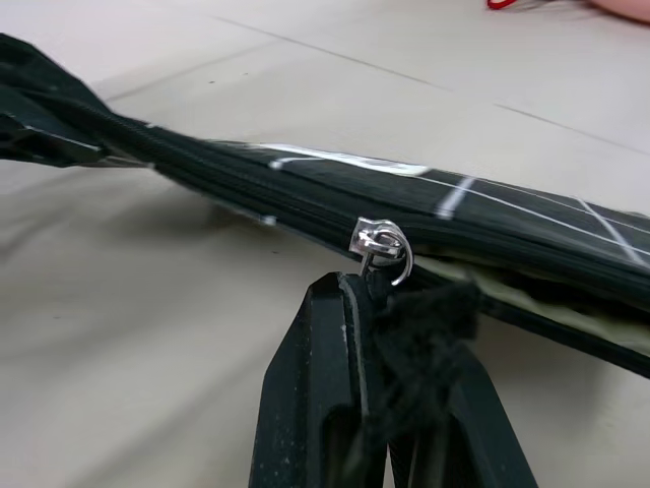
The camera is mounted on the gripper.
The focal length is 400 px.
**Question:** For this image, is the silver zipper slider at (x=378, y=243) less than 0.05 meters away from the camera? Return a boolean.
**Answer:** false

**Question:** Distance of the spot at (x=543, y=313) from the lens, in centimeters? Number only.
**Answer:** 8.1

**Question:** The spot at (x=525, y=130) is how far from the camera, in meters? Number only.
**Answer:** 0.252

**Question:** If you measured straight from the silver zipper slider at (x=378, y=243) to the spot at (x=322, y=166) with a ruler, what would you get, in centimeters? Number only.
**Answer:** 3.6

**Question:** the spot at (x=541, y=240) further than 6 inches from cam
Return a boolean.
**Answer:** false

